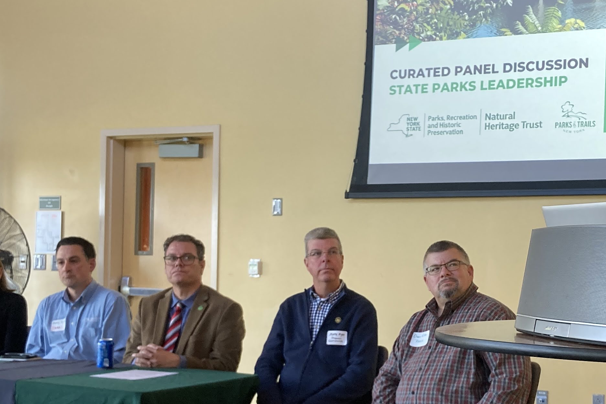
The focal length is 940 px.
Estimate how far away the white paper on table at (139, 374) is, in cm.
322.1
